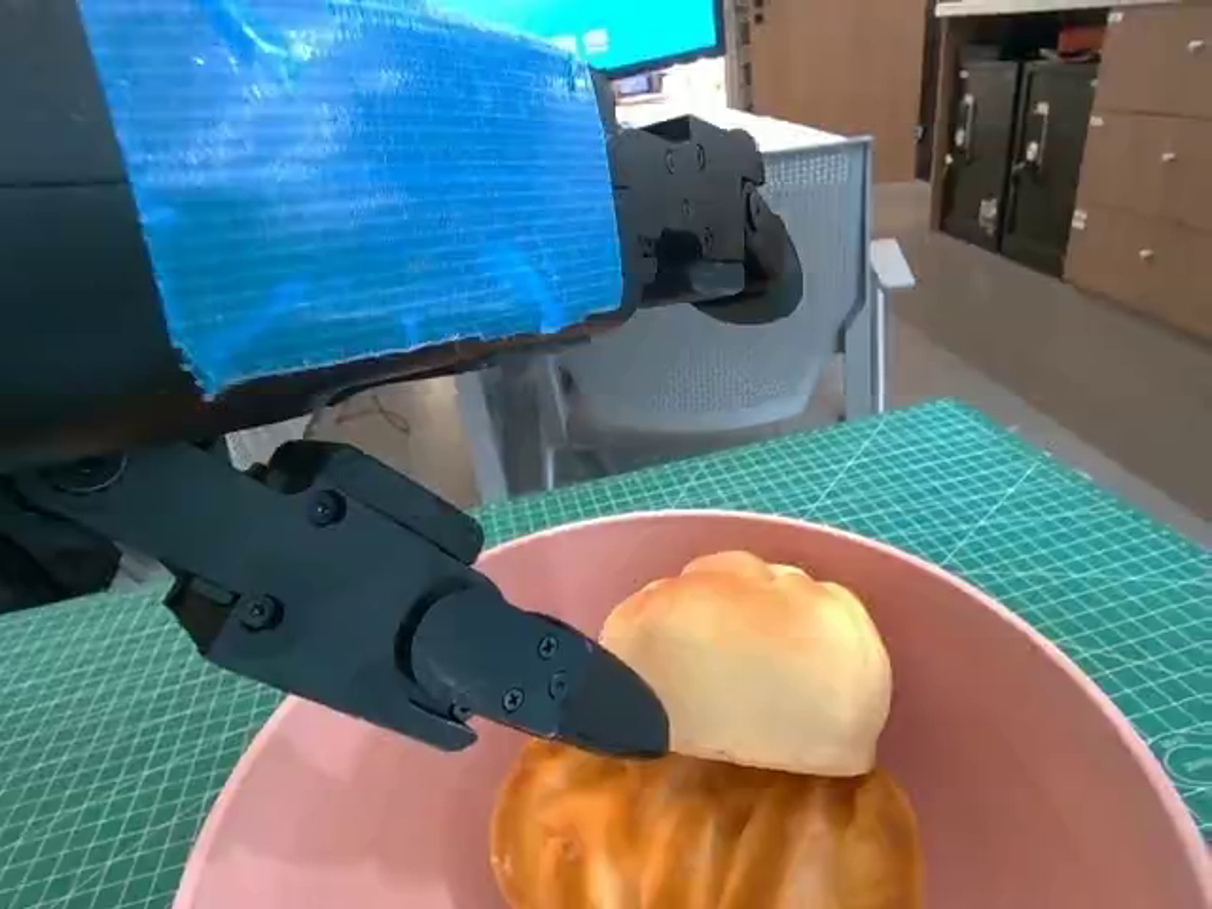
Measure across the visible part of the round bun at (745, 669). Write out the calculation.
Real size: about 5.1 cm
Edge pixels: (729, 762), (764, 563)
Size in the image = sqrt((764 - 729)^2 + (762 - 563)^2) = 202 px
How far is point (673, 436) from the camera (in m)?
1.08
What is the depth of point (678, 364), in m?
1.02
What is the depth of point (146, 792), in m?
0.29
